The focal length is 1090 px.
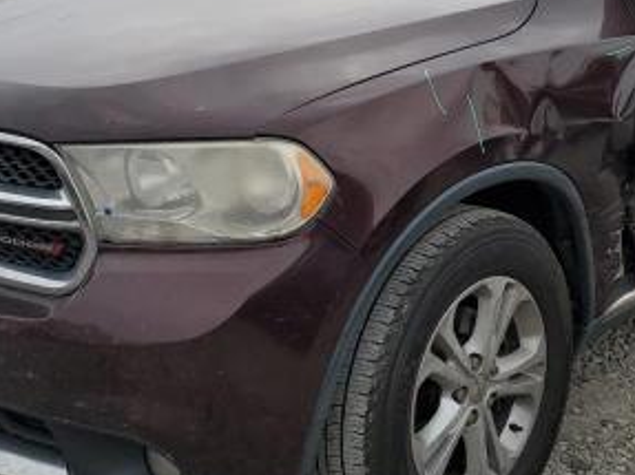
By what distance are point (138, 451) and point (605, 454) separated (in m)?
1.44

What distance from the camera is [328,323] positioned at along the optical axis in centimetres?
202

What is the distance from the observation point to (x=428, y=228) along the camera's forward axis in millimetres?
2181

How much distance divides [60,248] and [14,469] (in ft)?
1.44

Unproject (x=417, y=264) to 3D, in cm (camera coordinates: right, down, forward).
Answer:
(20, 5, 217)

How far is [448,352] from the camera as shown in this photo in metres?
2.31

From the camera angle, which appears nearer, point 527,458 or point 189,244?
point 189,244

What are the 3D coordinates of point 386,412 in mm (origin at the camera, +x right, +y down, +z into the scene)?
(135, 339, 2137)

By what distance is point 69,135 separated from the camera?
198cm

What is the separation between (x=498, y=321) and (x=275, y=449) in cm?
63

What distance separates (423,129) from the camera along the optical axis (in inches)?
84.5

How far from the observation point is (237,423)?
6.54ft

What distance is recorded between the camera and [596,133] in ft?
8.46

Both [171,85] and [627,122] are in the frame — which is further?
[627,122]

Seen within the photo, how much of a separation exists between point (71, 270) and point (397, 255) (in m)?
0.61

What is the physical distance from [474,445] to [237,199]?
86 cm

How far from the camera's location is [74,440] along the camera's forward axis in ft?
6.85

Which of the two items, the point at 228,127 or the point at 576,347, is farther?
the point at 576,347

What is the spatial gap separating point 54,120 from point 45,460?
65 centimetres

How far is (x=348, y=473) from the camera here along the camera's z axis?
2.16 m

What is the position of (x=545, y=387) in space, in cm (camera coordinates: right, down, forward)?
(53, 35, 255)
